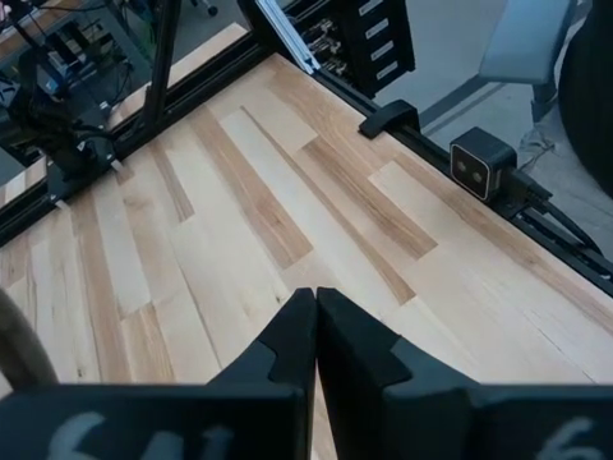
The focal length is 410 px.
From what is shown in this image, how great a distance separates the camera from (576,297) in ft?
0.996

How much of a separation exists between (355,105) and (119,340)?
38.3 centimetres

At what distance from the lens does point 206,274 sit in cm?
43.9

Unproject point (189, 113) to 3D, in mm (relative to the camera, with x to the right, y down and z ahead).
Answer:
(-187, -186, 648)

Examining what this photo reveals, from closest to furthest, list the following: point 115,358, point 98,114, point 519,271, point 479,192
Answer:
point 519,271, point 479,192, point 115,358, point 98,114

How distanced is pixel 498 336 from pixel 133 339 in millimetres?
344

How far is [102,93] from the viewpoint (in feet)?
8.107

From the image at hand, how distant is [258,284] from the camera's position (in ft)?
1.336

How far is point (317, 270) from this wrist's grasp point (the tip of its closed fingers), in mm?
284

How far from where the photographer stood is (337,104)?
524 millimetres

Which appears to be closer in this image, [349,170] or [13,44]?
[349,170]

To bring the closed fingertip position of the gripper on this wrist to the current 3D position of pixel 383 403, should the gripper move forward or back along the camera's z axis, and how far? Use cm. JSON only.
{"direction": "back", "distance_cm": 5.3}

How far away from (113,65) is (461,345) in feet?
9.723

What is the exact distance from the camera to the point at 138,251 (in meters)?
0.501

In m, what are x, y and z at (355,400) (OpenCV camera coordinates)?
(0.008, 0.028, 0.069)

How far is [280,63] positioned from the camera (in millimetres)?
632

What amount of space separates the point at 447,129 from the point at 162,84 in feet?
3.671

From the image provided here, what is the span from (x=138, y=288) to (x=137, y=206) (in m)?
0.141

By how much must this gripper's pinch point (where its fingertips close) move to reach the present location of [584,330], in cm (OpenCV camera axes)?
(18.5, 4.8, 18.0)

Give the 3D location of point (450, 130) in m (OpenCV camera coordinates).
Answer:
(0.494, -0.342, 1.466)

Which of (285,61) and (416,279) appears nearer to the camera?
(416,279)

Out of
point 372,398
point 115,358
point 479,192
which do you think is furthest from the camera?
point 115,358

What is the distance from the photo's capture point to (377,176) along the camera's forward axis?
0.433m

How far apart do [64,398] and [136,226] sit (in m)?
0.540

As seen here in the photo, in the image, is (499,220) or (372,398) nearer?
(372,398)

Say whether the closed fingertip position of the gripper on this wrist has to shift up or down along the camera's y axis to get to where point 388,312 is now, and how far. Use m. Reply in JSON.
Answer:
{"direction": "down", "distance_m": 0.048}

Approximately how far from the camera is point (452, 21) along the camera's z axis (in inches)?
71.63
